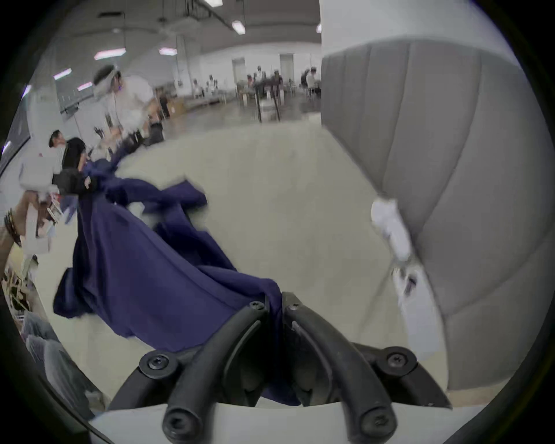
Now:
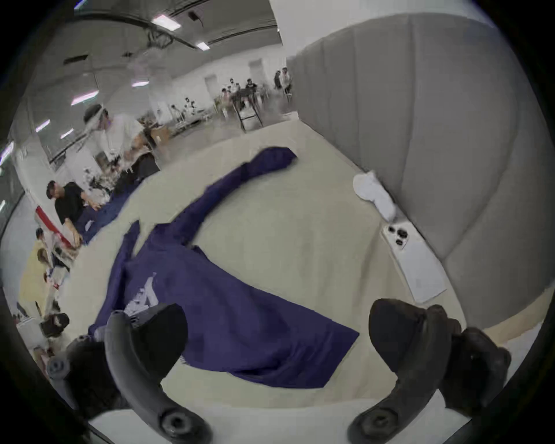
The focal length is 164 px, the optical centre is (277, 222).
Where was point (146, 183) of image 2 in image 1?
[148, 153]
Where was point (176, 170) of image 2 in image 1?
[180, 146]
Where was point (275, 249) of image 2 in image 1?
[271, 266]
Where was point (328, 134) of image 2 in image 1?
[352, 146]
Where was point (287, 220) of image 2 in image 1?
[291, 234]
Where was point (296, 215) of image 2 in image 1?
[302, 231]
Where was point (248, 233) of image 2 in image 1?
[243, 240]
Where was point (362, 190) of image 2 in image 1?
[380, 219]
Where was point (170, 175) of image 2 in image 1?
[173, 150]
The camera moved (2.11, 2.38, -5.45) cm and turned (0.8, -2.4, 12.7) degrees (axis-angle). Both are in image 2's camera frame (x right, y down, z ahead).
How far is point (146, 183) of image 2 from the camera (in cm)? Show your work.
Same point in image 1: (148, 153)
Lens distortion: too large to triangulate
Depth by eye ≈ 89.8 cm
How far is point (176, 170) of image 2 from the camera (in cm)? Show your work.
Same point in image 1: (180, 146)
Lens distortion: too large to triangulate
Depth by eye ≈ 84.1 cm
